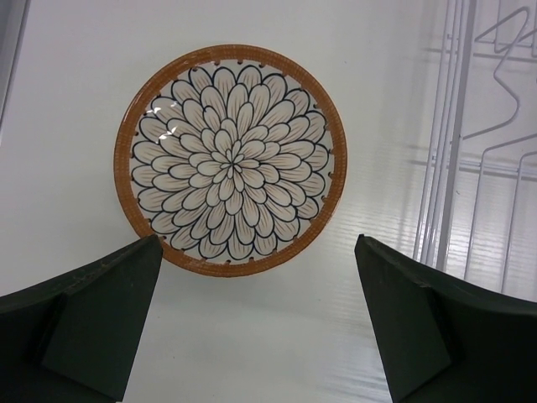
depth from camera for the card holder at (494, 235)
No card holder visible.
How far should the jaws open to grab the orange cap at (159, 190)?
Not in view.
